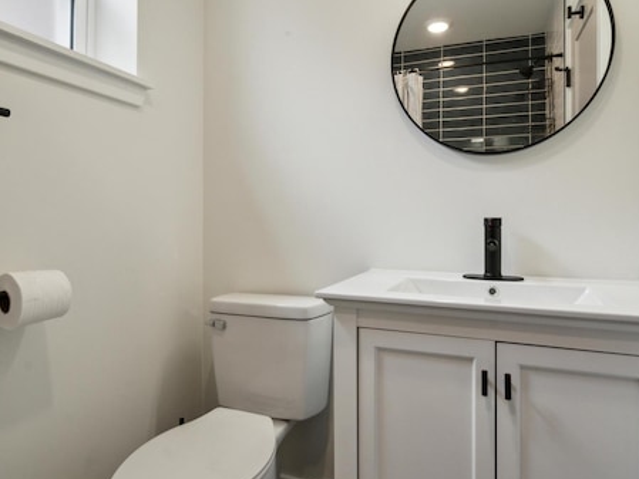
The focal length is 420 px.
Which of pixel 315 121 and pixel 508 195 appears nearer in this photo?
pixel 508 195

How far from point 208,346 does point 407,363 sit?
103cm

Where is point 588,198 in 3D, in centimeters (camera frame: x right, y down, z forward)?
(82, -13, 126)

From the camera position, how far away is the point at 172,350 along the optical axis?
64.6 inches

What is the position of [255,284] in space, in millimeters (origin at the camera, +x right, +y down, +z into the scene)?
(-257, 182, 1719)

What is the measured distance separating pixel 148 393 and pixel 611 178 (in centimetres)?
168

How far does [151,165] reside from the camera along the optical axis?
4.99 ft

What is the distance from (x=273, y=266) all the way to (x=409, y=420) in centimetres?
82

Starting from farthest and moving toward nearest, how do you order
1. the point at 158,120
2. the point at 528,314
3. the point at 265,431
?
the point at 158,120 → the point at 265,431 → the point at 528,314

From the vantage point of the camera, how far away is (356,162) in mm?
1534

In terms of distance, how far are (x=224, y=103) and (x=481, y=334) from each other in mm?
1350

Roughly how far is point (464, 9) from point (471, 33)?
0.28ft

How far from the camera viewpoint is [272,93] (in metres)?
1.66

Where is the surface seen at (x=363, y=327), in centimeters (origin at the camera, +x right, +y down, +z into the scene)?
(11, 23, 109)

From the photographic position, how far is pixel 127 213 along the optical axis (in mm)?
1428

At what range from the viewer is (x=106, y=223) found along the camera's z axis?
4.43 ft

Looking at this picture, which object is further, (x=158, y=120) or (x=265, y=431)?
(x=158, y=120)

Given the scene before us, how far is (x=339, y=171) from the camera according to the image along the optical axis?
156 cm

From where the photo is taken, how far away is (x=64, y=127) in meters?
1.20

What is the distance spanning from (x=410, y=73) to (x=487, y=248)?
26.1 inches

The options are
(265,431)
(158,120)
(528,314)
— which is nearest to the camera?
(528,314)

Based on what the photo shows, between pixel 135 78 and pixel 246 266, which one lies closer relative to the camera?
pixel 135 78

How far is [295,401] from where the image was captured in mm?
1408
